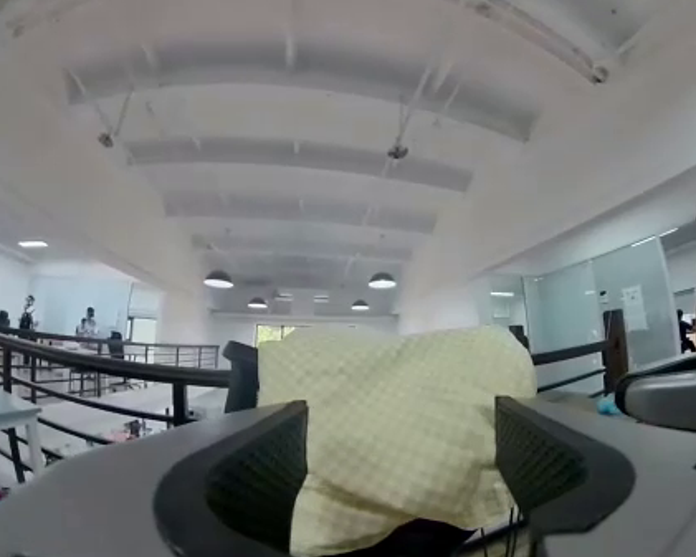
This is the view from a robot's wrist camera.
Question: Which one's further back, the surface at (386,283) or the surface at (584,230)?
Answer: The surface at (386,283).

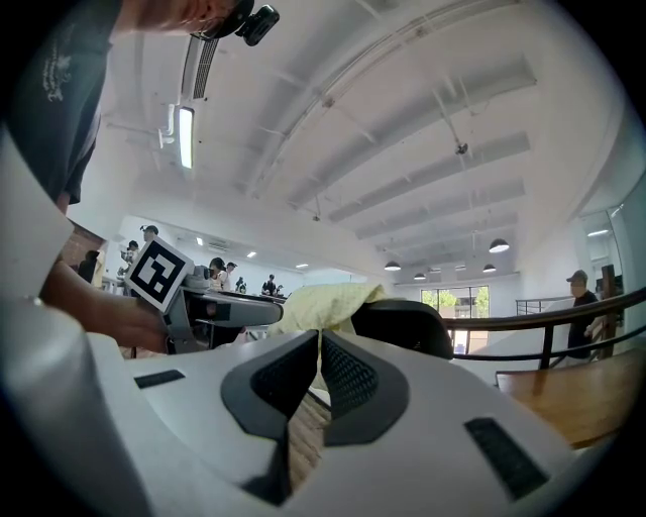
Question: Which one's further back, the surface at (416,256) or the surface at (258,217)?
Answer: The surface at (416,256).

